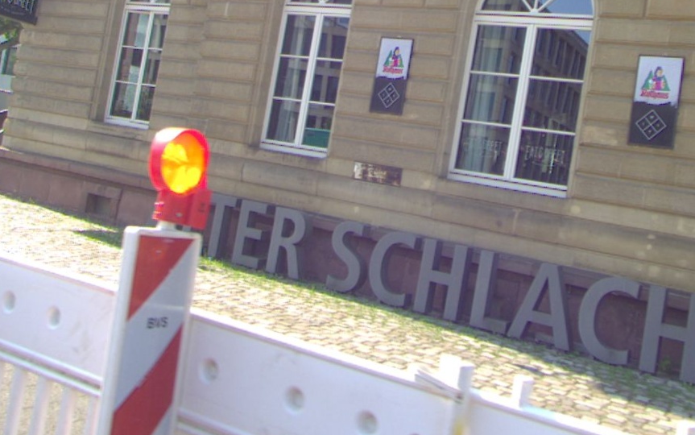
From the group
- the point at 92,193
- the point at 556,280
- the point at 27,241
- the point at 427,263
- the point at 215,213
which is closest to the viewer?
the point at 215,213

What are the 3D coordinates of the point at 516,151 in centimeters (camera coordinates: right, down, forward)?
(215, -82, 997)

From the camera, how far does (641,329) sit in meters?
8.75

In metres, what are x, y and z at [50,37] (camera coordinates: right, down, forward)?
(-5.67, -3.32, 15.13)

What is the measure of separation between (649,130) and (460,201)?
2.43 metres

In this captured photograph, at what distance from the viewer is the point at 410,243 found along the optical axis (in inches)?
383

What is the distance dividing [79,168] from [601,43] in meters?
9.42

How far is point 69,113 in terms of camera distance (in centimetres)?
1469

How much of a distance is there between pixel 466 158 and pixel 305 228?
235cm

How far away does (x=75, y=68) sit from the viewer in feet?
48.4

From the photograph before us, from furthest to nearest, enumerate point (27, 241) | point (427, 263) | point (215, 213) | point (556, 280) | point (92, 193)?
point (92, 193) > point (27, 241) > point (427, 263) > point (556, 280) > point (215, 213)

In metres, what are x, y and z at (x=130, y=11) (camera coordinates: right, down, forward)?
(-3.98, -3.65, 14.50)

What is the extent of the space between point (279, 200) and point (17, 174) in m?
6.55

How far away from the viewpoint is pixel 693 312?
8.02 meters

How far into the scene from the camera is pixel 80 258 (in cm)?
986

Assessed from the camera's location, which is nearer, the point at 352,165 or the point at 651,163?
the point at 651,163

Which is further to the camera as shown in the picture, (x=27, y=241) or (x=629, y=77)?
(x=27, y=241)

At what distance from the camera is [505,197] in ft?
31.8

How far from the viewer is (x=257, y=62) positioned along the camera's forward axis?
11830 mm

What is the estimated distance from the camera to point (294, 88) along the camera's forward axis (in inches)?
485

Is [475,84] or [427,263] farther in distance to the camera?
[475,84]

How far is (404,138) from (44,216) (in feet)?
21.7

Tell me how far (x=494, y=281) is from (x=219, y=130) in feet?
16.6
